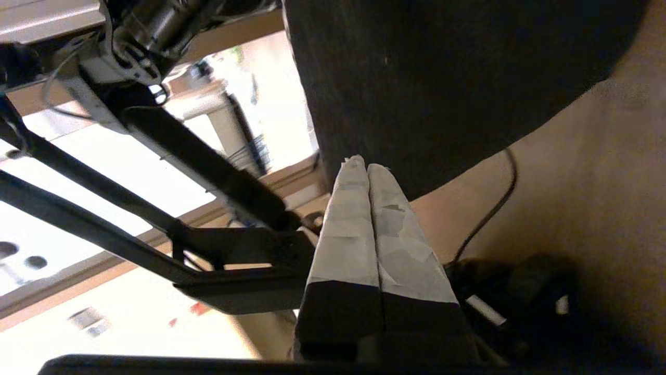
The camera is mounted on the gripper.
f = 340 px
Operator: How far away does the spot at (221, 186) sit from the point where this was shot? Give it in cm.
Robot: roughly 58.1 centimeters
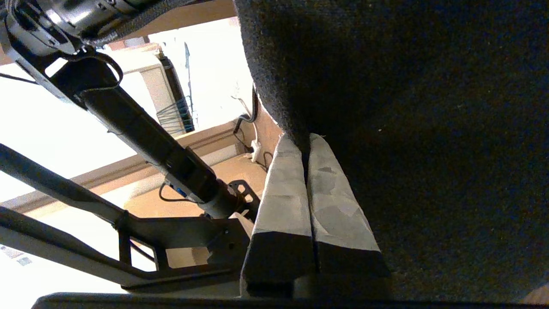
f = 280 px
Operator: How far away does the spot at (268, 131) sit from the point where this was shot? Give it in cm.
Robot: roughly 131.3 centimeters
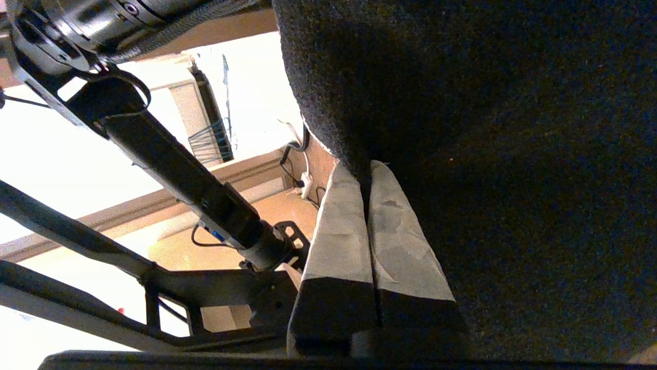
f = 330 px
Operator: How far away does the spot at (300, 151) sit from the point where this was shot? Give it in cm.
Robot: roughly 147.3 centimeters
